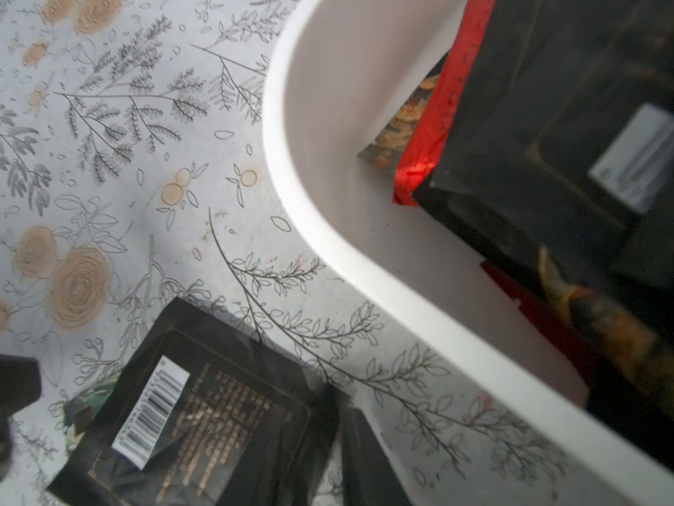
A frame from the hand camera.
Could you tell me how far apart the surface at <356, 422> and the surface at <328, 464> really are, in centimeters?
That's roughly 3.7 cm.

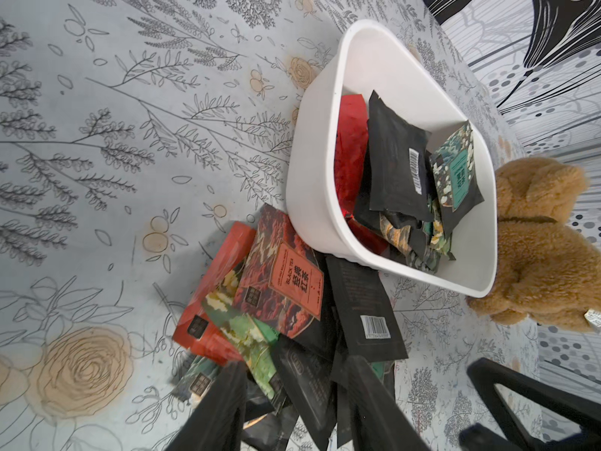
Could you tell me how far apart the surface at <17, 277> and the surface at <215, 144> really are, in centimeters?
That's roughly 11.9 cm.

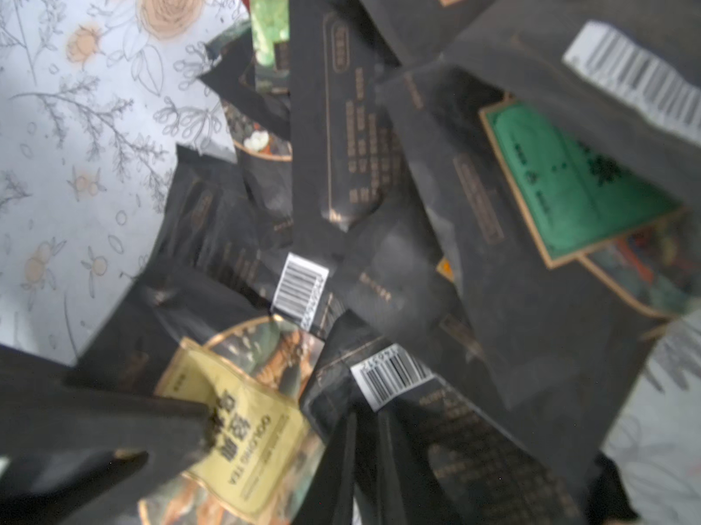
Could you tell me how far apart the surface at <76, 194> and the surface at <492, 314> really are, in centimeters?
That's roughly 18.8 cm.

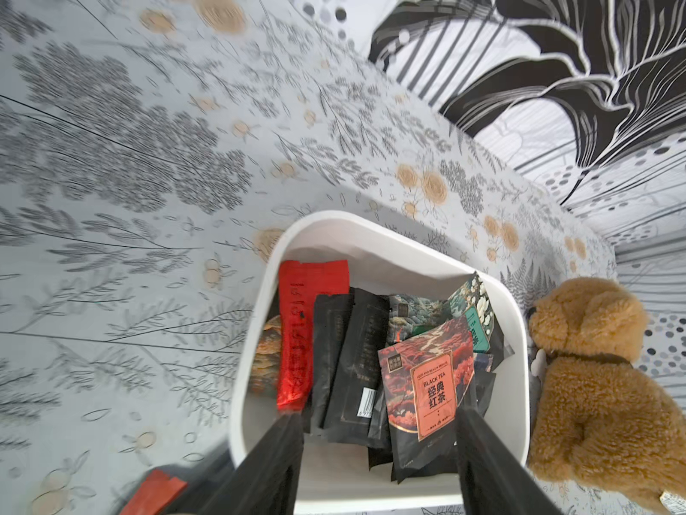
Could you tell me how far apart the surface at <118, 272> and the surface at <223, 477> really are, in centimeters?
That's roughly 13.8 cm.

